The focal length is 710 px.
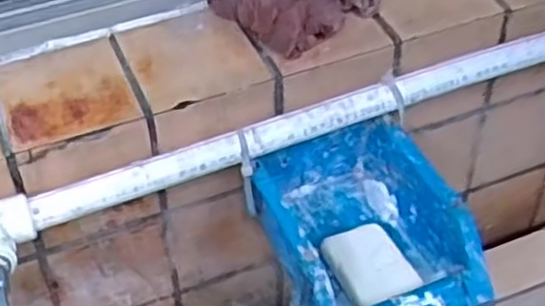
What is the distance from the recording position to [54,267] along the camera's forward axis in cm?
57.2

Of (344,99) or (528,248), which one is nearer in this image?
(344,99)

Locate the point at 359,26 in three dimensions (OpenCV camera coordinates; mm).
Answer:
(70, -104, 600)

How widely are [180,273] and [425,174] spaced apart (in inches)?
9.16

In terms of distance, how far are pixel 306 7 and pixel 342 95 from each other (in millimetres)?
75

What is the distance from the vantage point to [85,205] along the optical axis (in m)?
0.51

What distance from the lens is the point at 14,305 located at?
22.61 inches

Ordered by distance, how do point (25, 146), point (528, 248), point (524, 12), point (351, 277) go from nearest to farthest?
1. point (25, 146)
2. point (351, 277)
3. point (524, 12)
4. point (528, 248)

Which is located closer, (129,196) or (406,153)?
(129,196)

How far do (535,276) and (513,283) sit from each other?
0.080 ft

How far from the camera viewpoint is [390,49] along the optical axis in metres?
0.58

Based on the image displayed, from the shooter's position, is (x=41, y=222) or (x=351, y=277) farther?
(x=351, y=277)

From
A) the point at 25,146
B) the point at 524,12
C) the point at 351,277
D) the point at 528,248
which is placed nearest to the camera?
the point at 25,146

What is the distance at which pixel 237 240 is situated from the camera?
64.9cm

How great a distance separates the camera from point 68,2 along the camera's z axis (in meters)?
0.58

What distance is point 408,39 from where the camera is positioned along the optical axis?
1.930 feet

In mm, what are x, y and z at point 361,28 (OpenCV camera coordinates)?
(72, -101, 597)

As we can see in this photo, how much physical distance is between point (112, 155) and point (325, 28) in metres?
0.19

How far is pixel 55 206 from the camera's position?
19.62 inches

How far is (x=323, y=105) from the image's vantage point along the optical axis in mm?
564

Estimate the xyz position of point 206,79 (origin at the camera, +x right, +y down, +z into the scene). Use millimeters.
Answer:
(-50, -56, 540)

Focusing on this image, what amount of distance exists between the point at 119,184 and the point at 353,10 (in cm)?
24.0
